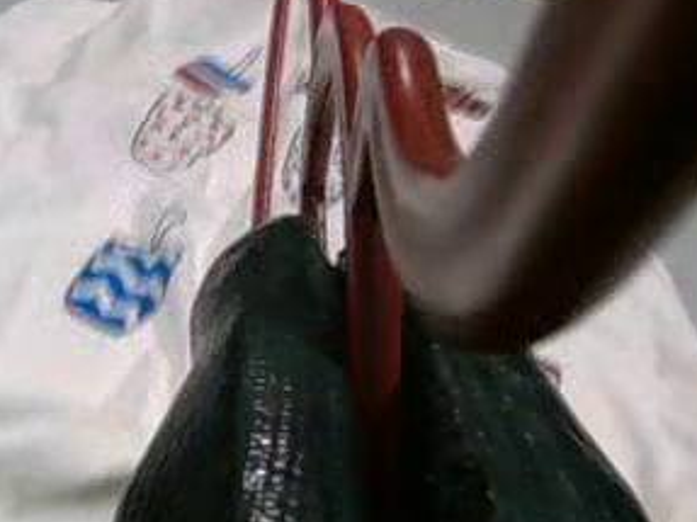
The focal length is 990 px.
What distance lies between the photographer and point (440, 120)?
0.066 metres

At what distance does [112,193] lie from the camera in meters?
0.404

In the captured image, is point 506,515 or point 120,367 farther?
point 120,367

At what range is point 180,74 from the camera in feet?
1.693

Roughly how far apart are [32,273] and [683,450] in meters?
0.249

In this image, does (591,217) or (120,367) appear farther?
(120,367)

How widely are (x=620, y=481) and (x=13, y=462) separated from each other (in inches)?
9.47

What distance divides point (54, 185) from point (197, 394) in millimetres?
350

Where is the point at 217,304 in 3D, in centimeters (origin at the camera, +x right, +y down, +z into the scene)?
(-1.0, 0.3, 7.6)

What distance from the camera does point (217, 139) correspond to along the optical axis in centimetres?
45.8

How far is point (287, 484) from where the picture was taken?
0.197 ft

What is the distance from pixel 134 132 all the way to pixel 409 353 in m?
0.391

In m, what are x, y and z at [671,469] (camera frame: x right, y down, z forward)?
(0.115, 0.074, 0.372)

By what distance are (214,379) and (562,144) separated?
28mm

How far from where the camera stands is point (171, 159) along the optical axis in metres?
0.436

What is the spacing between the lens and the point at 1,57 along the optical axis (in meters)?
0.459

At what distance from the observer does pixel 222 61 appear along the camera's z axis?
1.777 ft

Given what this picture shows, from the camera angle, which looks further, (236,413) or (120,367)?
(120,367)

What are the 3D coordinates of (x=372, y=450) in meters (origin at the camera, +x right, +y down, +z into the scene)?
(0.002, 0.013, 0.070)

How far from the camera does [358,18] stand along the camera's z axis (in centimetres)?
10.4
